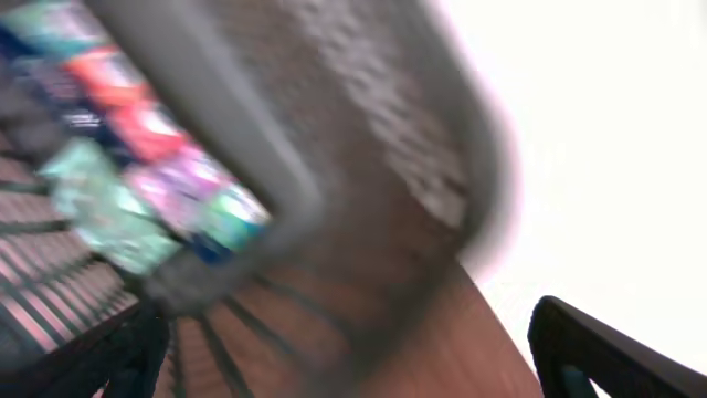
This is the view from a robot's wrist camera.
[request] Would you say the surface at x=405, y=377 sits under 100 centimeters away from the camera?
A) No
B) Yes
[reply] B
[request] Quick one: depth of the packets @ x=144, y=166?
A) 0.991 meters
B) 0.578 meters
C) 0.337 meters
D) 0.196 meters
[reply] C
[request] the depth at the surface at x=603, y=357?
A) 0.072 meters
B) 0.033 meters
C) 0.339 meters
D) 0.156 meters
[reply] A
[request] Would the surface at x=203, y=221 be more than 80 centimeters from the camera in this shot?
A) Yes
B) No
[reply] B
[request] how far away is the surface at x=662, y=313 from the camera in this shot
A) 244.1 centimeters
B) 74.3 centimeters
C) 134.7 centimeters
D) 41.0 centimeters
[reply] D
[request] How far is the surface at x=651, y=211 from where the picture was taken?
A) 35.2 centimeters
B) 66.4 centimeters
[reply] A
